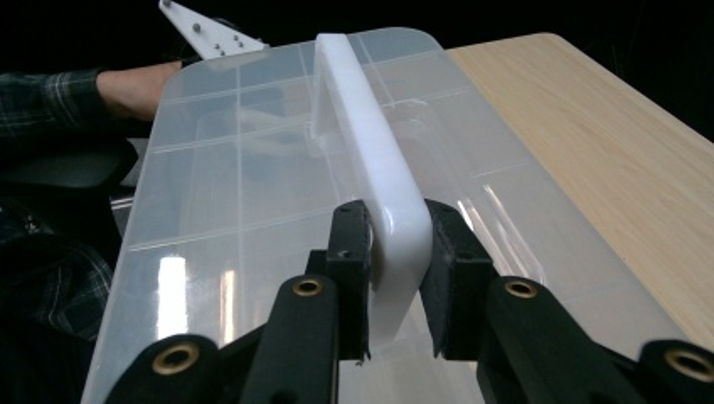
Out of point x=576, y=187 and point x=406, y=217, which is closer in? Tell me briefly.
Of the two, point x=576, y=187 and point x=406, y=217, the one nearest the camera is point x=406, y=217.
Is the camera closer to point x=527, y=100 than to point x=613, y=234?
no
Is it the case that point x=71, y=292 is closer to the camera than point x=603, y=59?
yes
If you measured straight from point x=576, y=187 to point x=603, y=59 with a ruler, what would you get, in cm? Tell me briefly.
The real-world distance between point x=576, y=187 and point x=603, y=59 is approximately 122.2 cm.
